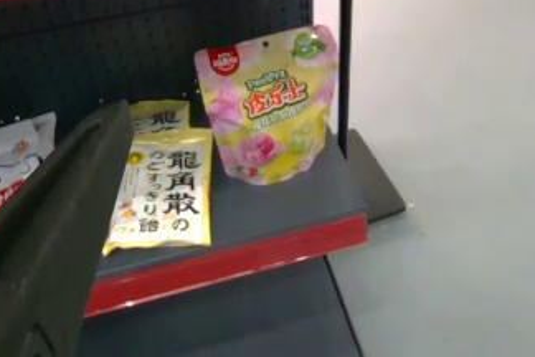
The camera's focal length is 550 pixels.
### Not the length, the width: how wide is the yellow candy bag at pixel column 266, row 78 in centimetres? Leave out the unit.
16

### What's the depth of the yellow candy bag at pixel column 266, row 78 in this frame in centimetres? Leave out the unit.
66

